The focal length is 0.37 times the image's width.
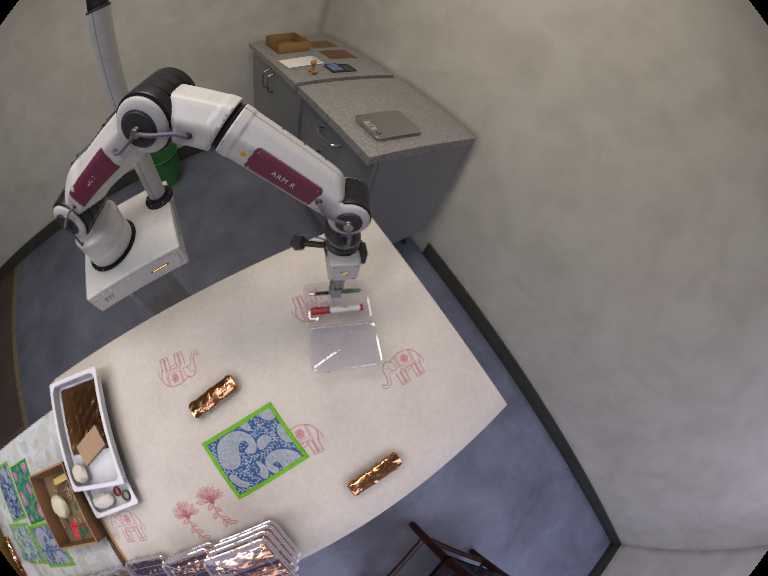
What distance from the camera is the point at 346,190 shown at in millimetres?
407

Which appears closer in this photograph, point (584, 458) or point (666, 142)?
point (666, 142)

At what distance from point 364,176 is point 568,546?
8.782 ft

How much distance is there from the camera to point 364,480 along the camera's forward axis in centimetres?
52.6

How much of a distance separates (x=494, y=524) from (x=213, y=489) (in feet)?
5.064

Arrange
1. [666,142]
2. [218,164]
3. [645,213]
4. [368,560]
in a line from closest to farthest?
1. [666,142]
2. [645,213]
3. [368,560]
4. [218,164]

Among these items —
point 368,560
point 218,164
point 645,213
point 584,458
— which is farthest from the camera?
point 218,164

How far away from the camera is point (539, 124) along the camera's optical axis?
32.32 inches

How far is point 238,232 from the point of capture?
1.564 metres

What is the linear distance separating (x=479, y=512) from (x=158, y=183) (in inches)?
79.08

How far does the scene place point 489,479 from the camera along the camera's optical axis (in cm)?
126.1

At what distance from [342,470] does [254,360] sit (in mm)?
333

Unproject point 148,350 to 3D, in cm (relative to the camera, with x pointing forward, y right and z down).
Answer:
(53.3, -61.0, 16.2)

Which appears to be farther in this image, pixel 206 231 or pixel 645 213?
pixel 206 231

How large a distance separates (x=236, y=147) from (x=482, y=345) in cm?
164.6

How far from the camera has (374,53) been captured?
125.0cm

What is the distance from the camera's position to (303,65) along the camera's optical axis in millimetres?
1090

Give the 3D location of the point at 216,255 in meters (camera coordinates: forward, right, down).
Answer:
(1.464, -1.001, -0.194)

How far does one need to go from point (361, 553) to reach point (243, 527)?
96.5 centimetres

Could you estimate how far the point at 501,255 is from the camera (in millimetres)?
1295

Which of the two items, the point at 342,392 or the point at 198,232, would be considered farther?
the point at 198,232

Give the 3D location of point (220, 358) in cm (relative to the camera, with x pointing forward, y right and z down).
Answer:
(58.7, -39.7, 17.1)

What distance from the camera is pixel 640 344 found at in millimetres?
798
